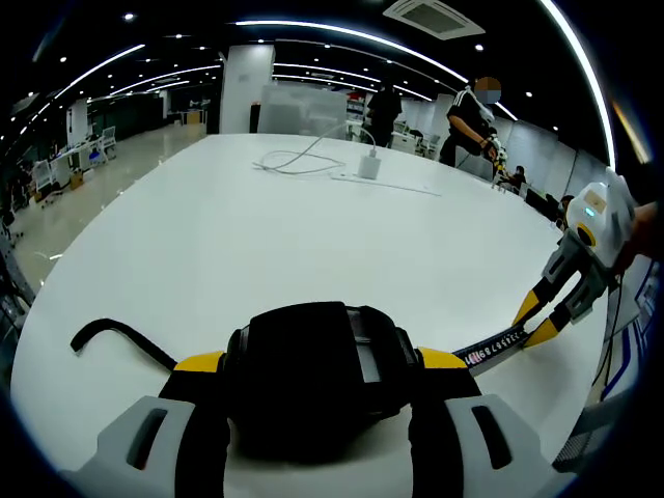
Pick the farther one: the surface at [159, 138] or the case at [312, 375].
the surface at [159, 138]
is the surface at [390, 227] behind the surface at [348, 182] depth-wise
no
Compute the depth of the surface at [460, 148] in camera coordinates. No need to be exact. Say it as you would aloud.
one hundred fifteen centimetres
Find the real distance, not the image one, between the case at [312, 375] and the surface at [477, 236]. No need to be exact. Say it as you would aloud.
forty-four centimetres
